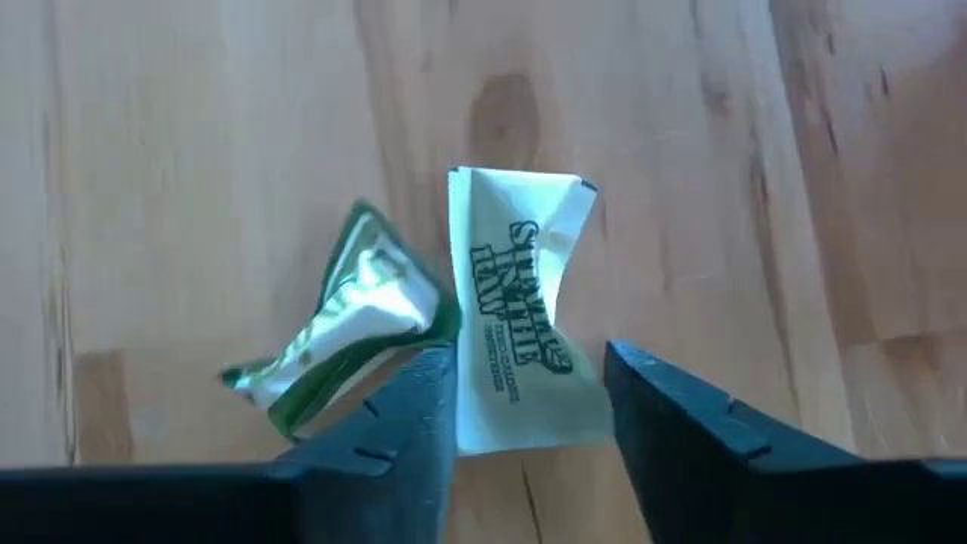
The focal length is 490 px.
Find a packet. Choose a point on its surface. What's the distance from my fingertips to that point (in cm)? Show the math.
Where the fingertips would meet: at (535, 357), depth ~ 10.9 cm
Packet: at (532, 395), depth ~ 9.5 cm
Ahead = object depth - fingertip depth = 9.5 - 10.9 = -1.4 cm
Right of the fingertips ~ -0.2 cm
Down from the fingertips ~ 0.5 cm
Straight-line distance = sqrt(ahead**2 + right**2 + down**2) = sqrt((-1.4)**2 + (-0.2)**2 + 0.5**2) = 1.5 cm
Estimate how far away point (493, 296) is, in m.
0.096
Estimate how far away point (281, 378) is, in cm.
9.8
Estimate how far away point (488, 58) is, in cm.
11.2
